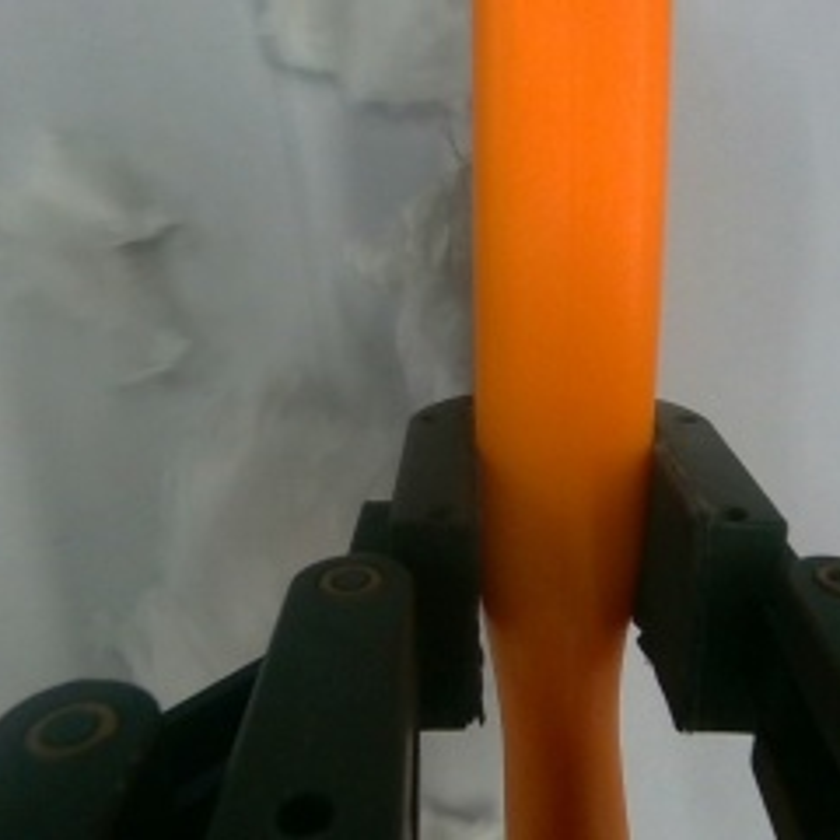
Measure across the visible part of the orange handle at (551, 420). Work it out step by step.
Actual size: about 2.1 cm
Opposite edges: (474, 420), (652, 420)
Size in the image = 652 - 474 = 178 px
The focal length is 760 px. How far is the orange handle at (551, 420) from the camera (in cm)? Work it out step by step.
Depth = focal length * actual size / size in the image = 760 * 2.1 / 178 = 9.0 cm
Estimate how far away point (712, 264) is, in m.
0.163
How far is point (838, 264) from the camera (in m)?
0.166
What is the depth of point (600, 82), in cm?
7.9
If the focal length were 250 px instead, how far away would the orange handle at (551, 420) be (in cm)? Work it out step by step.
Depth = focal length * actual size / size in the image = 250 * 2.1 / 178 = 2.9 cm
